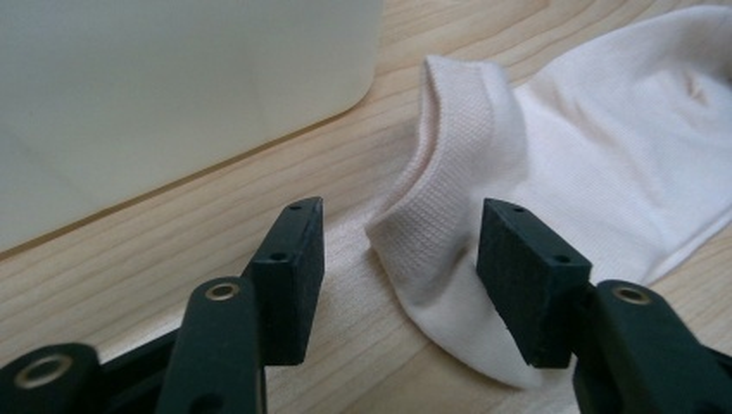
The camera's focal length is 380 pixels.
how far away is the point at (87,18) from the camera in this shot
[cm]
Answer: 7.5 cm
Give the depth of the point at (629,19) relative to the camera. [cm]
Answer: 19.6 cm
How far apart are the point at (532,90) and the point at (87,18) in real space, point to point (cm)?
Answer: 14.4 cm
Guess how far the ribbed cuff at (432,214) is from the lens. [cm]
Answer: 9.2 cm
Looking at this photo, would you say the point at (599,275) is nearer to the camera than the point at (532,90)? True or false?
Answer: true
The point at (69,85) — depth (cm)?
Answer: 8.3 cm
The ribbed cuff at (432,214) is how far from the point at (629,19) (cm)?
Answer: 19.0 cm
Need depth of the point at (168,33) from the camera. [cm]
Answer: 8.6 cm
